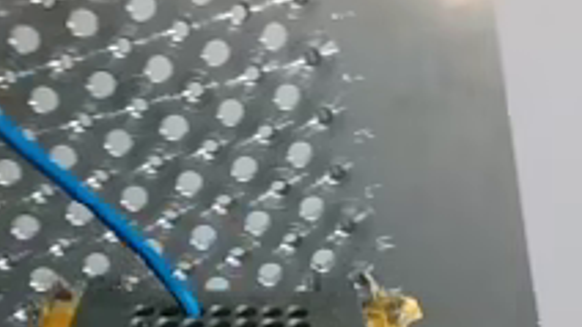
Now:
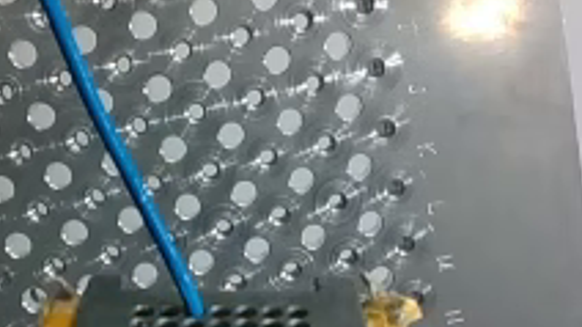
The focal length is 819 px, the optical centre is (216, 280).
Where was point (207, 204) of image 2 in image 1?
[154, 195]
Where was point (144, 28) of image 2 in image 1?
[84, 26]
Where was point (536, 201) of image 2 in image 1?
[472, 183]
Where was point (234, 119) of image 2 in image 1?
[176, 111]
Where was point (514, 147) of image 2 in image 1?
[449, 130]
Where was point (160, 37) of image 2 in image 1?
[101, 33]
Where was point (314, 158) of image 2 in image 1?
[256, 146]
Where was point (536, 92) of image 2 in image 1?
[469, 76]
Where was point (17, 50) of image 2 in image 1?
out of view
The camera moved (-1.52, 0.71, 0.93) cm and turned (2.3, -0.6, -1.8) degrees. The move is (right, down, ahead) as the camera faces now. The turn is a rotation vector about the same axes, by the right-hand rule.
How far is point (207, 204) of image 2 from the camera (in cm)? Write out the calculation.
Match in image 1: (154, 195)
Lens distortion: small
With the camera's turn undone = (154, 195) rotated by (-2.3, 0.6, 1.8) degrees = (165, 226)
Disparity in x = 165 - 207 = -42 px
Pixels from centre = 165 - 216 = -51 px
Depth = (focal length * move right - pixels from centre * move ahead) / disparity = (819 * (-1.52) - (-51) * 0.93) / (-42) = (-1244.88 - (-47.43)) / (-42) = -1197.45 / (-42) = 28.5 cm
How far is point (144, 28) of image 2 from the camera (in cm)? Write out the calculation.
Match in image 1: (84, 26)
Lens distortion: small
With the camera's turn undone = (84, 26) rotated by (-2.3, 0.6, 1.8) degrees = (102, 58)
Disparity in x = 102 - 144 = -42 px
Pixels from centre = 102 - 216 = -114 px
Depth = (focal length * move right - pixels from centre * move ahead) / disparity = (819 * (-1.52) - (-114) * 0.93) / (-42) = (-1244.88 - (-106.02)) / (-42) = -1138.86 / (-42) = 27.1 cm
